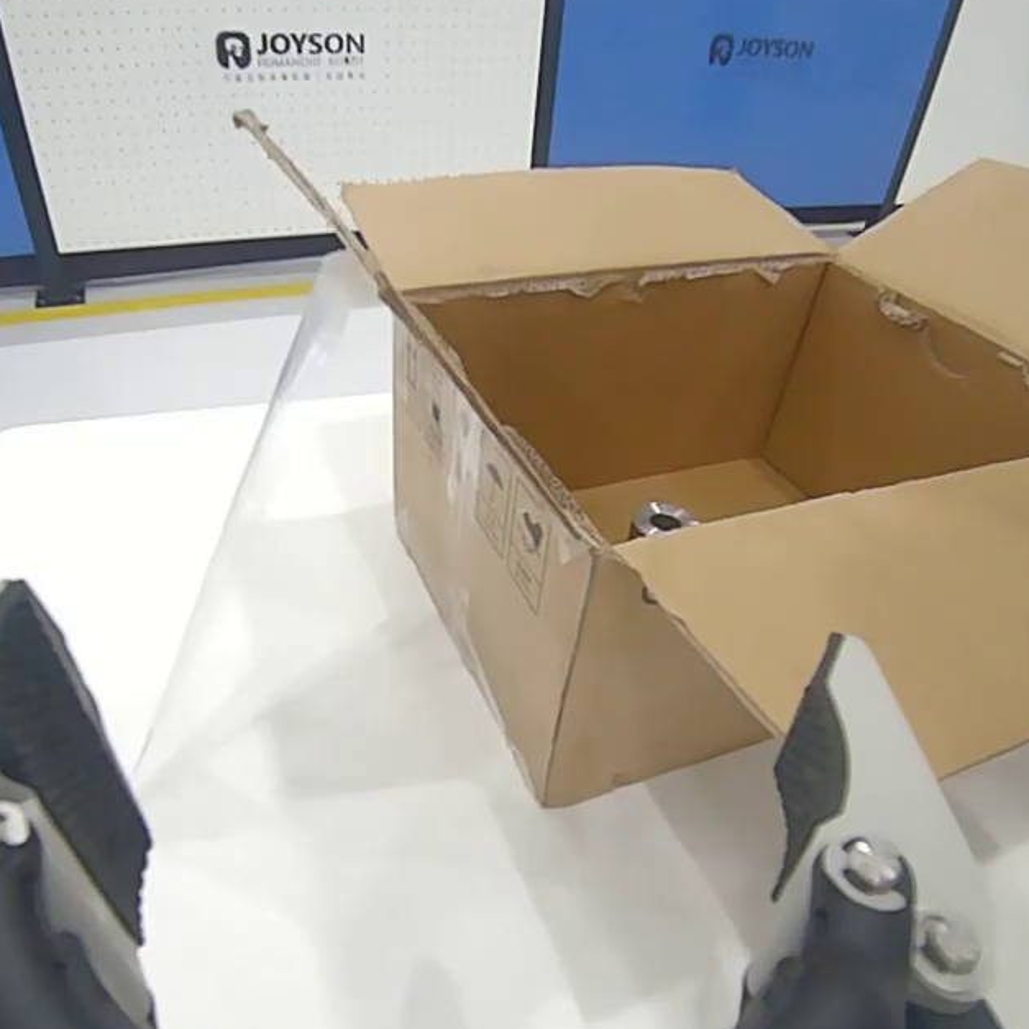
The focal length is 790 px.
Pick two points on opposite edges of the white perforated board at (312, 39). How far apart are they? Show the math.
Physical size ≈ 143.2 cm
Opposite edges: (8, 44), (538, 36)
Size in pixels = √((538 - 8)² + (44 - 36)²) = 530 px
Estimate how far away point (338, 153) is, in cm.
228.5
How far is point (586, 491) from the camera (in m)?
0.55
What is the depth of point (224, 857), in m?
0.35
